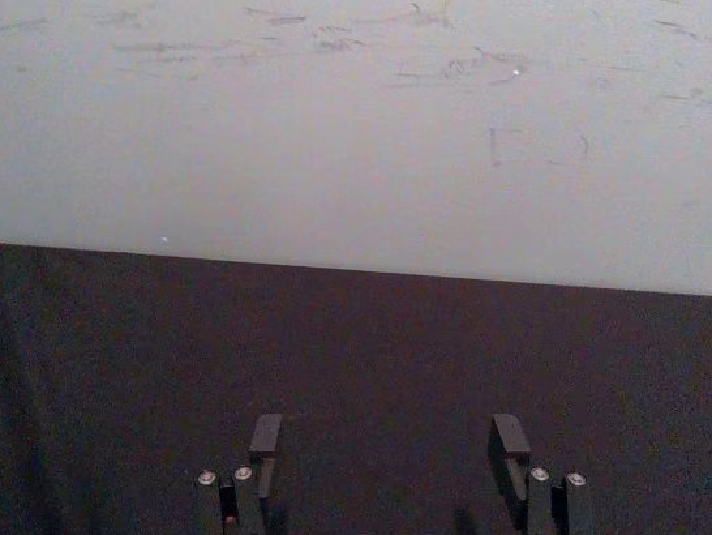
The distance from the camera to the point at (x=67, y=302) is 358mm.
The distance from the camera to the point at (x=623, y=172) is 348mm.
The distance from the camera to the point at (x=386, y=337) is 330mm.
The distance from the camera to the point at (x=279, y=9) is 325mm.
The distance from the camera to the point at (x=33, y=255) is 415mm.
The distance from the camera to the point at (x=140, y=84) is 361mm.
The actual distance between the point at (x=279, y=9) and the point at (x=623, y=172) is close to 254mm.
